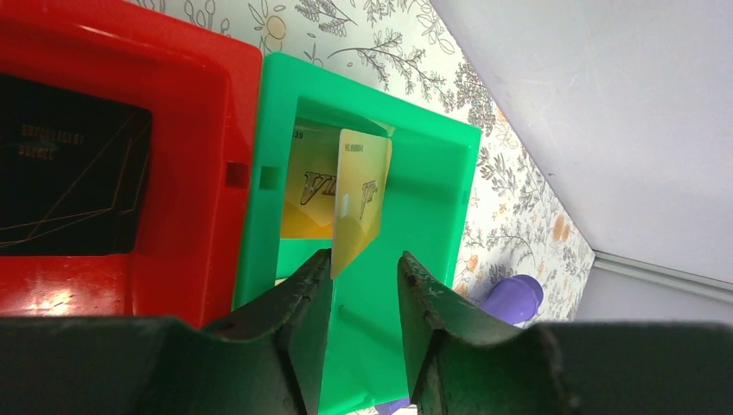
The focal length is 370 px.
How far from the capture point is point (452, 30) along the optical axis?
278mm

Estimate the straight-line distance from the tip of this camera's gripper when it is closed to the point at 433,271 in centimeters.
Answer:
5.6

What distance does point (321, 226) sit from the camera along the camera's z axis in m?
0.180

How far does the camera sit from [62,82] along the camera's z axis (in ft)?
0.364

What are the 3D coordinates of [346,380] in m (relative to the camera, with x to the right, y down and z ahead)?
(-0.013, 0.101, 0.220)

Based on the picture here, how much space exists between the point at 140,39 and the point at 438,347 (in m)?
0.087

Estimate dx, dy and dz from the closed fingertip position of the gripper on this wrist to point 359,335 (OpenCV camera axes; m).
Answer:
(-0.003, 0.057, 0.078)

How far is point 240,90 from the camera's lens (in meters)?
0.096

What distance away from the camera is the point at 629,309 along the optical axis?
0.671m

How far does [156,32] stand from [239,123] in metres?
0.026

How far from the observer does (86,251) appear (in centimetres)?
12.5

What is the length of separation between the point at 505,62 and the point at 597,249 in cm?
55.4

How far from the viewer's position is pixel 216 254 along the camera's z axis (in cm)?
10.1

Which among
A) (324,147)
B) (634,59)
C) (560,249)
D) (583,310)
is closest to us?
(324,147)

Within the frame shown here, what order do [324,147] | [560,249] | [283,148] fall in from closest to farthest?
[283,148] < [324,147] < [560,249]

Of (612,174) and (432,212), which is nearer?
(432,212)

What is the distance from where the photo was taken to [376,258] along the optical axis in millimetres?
217

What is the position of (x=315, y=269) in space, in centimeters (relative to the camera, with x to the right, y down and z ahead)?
(-1.7, 1.8, 11.8)

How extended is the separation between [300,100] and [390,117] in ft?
0.120

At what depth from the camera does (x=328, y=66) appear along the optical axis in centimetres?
20.8

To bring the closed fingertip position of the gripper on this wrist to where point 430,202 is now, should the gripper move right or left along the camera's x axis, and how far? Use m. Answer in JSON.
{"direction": "right", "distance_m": 0.034}

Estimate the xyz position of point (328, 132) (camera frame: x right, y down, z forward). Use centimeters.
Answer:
(-1.8, -3.6, 17.1)

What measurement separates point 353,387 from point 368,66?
193mm

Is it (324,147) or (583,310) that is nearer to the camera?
(324,147)

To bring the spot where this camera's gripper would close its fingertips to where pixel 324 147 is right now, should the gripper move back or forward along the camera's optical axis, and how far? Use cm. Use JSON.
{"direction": "forward", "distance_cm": 2.3}

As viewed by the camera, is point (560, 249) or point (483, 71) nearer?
point (483, 71)

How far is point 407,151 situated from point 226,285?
0.409 feet
